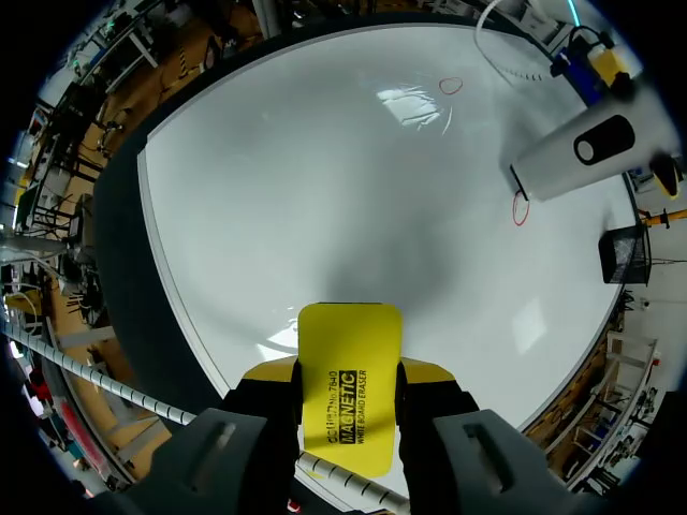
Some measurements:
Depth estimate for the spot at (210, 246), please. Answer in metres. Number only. 0.172
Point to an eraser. (347, 344)
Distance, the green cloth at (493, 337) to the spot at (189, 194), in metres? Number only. no green cloth in this image
